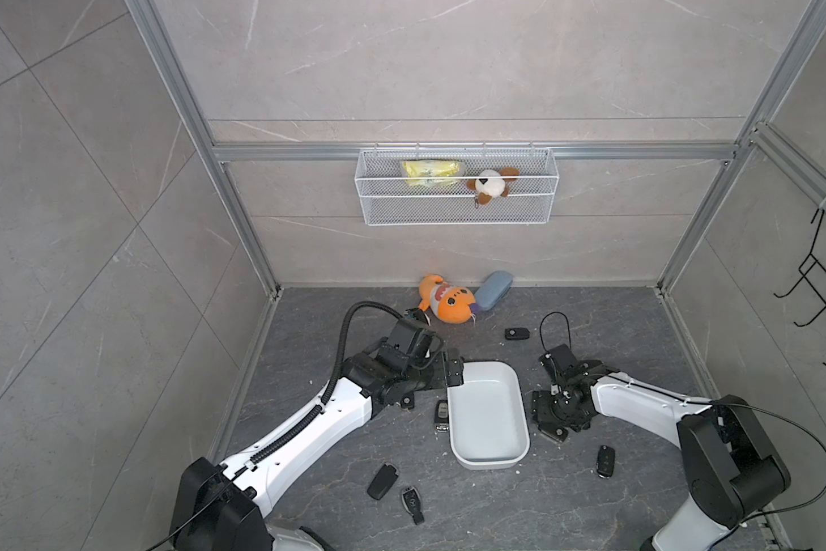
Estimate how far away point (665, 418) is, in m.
0.53
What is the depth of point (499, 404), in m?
0.98
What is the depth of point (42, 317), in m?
0.57
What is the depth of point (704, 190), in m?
1.03
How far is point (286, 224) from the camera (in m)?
1.11
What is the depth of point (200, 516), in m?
0.45
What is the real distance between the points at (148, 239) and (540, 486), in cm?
90.7
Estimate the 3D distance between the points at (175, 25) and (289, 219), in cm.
44.0
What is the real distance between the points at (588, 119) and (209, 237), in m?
0.90
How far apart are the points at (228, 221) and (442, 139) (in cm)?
58.3
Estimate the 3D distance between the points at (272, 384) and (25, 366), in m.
0.50
